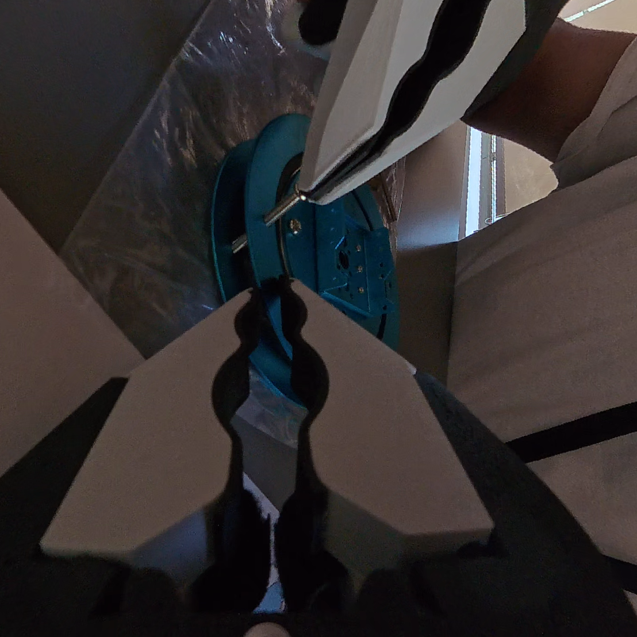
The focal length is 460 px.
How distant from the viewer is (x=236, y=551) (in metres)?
0.14

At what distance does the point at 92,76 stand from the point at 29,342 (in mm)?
79

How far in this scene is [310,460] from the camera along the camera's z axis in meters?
0.08

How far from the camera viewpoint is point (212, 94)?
6.84 inches

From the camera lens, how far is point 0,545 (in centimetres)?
5.9

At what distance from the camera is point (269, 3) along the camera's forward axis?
8.89 inches

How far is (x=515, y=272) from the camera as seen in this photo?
0.39 m

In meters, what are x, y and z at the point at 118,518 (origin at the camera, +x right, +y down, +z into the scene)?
(-0.029, 0.029, 0.064)

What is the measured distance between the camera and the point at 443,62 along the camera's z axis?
152mm

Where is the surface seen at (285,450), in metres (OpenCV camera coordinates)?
(-0.014, 0.050, 0.172)

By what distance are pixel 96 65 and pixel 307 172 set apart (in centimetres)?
6.7

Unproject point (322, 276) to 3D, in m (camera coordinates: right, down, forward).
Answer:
(0.000, -0.015, 0.178)

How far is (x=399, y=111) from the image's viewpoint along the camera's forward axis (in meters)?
0.15

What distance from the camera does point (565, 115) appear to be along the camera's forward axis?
0.42 meters
